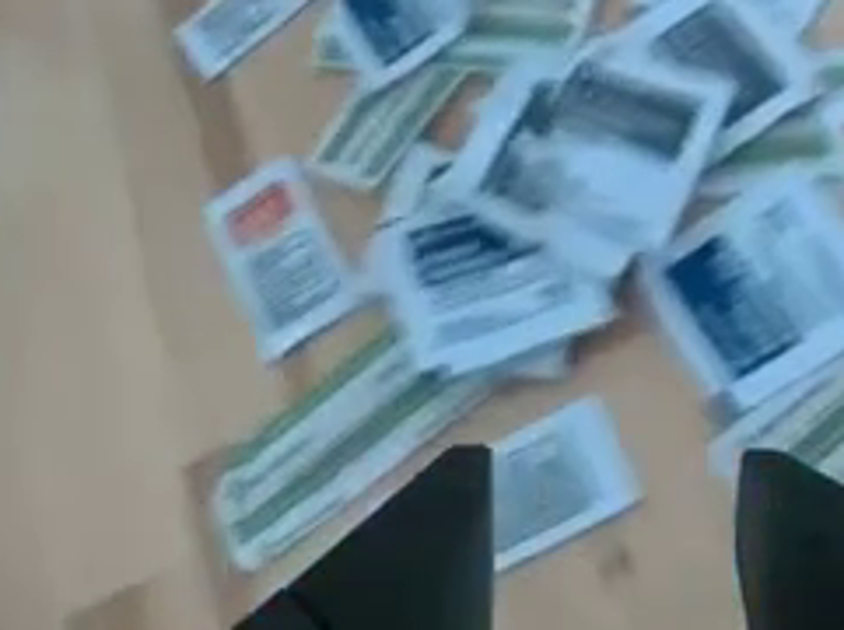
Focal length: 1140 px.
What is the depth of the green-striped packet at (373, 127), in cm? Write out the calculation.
True size ~ 4.4 cm
Endpoints: (331, 180), (424, 67)
Size in pixels = sqrt((424 - 331)**2 + (180 - 67)**2) = 146 px
Depth = focal length * true size / size in pixels = 1140 * 4.4 / 146 = 34.4 cm
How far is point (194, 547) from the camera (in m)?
0.298
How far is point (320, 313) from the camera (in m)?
0.316
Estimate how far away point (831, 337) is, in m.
0.263
